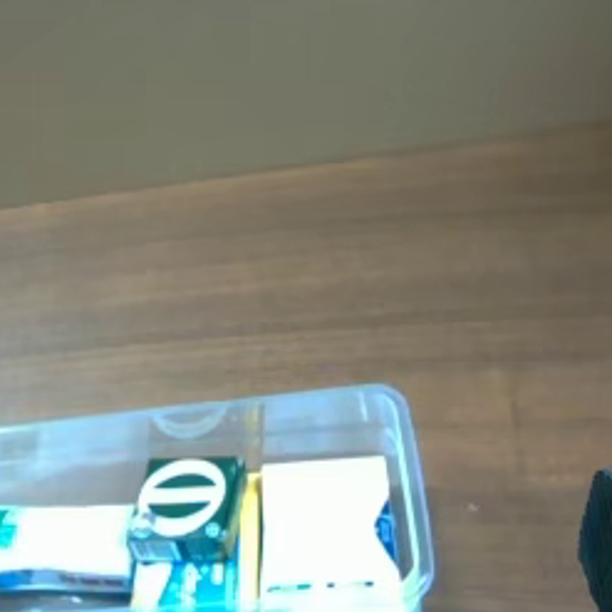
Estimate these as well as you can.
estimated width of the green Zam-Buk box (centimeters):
6.4
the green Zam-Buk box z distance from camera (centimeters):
49.5
